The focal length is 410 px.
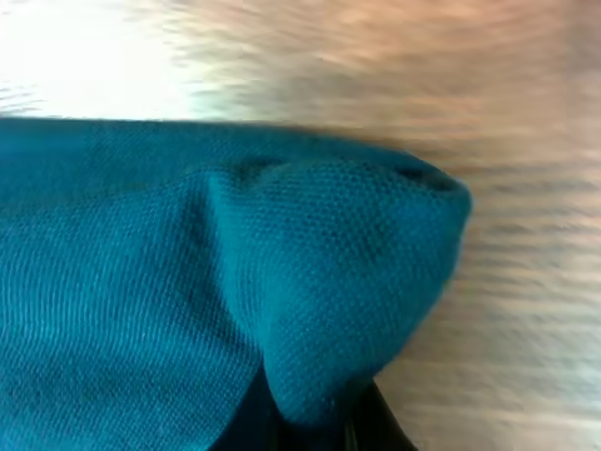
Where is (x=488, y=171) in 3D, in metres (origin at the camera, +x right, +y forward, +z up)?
(0.038, 0.080, 0.011)

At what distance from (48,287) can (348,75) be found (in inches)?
3.41

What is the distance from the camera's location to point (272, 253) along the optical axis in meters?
0.081

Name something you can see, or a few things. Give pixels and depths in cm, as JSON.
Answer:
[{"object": "shirt", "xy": [336, 251], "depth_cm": 7.5}]

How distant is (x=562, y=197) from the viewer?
77 mm

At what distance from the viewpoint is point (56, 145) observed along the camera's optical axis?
0.341 ft

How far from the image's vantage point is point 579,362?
8.4 cm

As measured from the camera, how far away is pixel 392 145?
8.5cm

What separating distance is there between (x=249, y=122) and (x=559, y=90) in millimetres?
63

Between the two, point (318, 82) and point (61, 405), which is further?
point (61, 405)

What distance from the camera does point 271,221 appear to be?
81mm

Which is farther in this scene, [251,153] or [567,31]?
[251,153]

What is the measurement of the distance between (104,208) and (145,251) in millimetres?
15

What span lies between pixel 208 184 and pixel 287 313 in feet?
0.110

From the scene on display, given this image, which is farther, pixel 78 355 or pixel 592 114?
pixel 78 355

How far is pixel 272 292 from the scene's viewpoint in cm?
8.2

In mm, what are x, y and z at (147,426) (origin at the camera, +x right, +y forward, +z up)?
(-39, 104, -51)

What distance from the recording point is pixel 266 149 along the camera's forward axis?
0.090m
